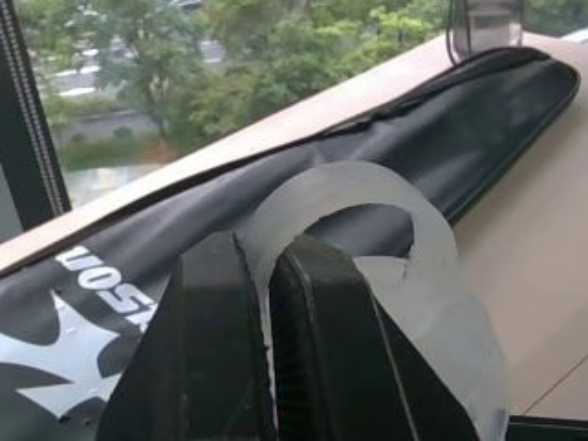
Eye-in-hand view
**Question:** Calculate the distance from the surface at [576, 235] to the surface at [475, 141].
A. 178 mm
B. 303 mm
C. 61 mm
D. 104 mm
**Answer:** D

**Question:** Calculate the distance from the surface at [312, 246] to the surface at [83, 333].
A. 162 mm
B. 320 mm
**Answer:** B

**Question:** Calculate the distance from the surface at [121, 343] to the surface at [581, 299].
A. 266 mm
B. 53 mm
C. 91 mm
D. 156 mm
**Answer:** A

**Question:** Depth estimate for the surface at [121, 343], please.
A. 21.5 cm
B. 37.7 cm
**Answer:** B

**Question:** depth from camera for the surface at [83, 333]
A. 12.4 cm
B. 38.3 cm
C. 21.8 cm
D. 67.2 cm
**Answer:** B

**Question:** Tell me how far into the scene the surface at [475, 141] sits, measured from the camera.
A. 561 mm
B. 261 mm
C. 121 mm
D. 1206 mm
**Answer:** A

